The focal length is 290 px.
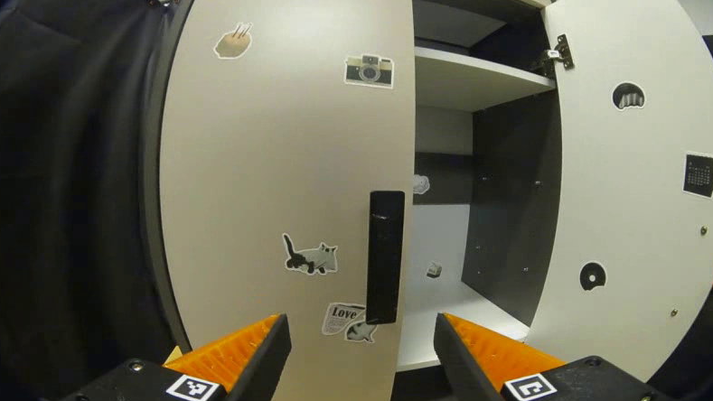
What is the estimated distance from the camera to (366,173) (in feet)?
0.848

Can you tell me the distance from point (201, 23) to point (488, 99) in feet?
1.501

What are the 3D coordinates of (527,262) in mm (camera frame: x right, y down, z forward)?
(273, 115, 397)

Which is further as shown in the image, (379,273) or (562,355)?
(562,355)

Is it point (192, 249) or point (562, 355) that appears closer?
point (192, 249)

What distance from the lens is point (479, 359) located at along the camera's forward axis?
92 mm

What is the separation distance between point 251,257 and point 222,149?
11.5cm

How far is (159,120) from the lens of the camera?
0.215 metres

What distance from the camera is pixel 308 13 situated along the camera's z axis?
229 mm

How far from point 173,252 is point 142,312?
0.711 m

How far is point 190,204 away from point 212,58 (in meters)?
0.159

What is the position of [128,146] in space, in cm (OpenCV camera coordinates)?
(-68.0, -17.4, 65.2)

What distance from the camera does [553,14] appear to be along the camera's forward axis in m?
0.272

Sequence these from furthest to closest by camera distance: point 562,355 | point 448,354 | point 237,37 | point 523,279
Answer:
point 523,279, point 562,355, point 237,37, point 448,354

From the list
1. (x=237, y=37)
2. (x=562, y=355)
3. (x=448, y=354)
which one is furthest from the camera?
(x=562, y=355)

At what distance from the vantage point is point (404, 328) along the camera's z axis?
43.7 cm

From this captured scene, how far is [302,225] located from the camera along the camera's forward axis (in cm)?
25.6

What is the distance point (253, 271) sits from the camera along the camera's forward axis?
254 millimetres

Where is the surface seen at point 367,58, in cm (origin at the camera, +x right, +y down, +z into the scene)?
(1.0, -15.3, 24.4)

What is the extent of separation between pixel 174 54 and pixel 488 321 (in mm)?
605

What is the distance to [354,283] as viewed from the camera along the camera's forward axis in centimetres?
27.2

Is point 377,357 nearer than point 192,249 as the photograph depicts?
No

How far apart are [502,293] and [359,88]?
0.455 metres
